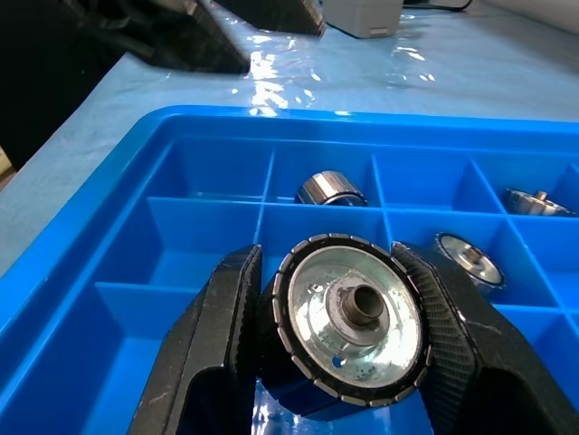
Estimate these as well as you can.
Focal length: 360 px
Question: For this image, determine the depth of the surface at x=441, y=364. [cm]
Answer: The camera is 7.0cm from the surface at x=441, y=364.

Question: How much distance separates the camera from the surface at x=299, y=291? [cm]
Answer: I'd say 7.7cm.

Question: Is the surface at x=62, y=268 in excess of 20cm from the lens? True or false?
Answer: False.

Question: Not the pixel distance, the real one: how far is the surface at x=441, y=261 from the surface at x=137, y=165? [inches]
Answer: Estimated: 5.5in.

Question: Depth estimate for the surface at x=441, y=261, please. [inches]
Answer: It's 3.3in away.

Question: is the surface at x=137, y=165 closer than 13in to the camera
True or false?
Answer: True.

